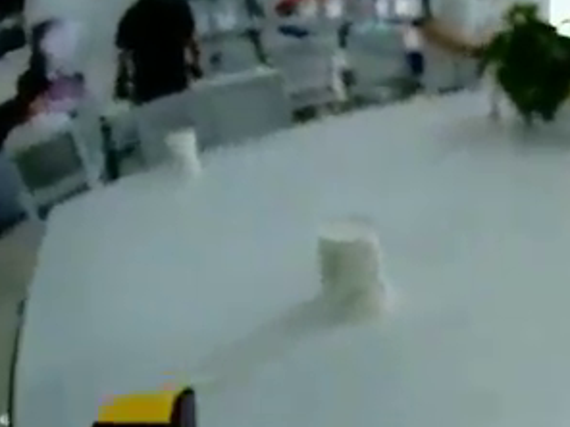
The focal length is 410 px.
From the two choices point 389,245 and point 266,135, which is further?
point 266,135

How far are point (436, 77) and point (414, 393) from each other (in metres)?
1.495

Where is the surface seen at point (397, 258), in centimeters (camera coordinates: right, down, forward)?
(12.7, 5.2, 45.1)

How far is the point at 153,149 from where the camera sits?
105.3 cm

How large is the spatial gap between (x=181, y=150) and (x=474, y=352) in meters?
0.764

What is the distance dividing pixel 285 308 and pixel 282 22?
5.122 m

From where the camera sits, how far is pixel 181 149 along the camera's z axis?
2.961ft

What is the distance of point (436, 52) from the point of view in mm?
1464

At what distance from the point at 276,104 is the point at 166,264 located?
0.739 metres

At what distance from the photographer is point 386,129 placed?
3.191 ft

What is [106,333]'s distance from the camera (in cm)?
42.9

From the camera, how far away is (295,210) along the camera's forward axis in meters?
0.630

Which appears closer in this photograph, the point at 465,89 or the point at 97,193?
the point at 97,193

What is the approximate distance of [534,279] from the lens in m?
0.356

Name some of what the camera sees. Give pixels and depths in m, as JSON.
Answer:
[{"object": "broad white table", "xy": [530, 322], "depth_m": 0.306}]

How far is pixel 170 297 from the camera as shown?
0.474 metres

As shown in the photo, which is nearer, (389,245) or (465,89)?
(389,245)

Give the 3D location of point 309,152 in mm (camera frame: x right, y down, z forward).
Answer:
(51, -133, 903)
